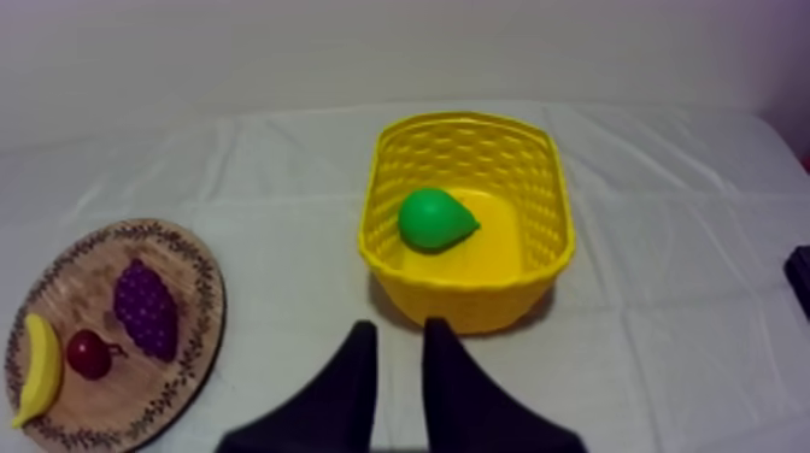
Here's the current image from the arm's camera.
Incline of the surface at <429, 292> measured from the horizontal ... 83 degrees
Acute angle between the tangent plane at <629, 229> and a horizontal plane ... 0 degrees
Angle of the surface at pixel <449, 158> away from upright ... 5 degrees
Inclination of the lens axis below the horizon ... 50 degrees
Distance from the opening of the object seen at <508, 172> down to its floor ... 4.1 inches
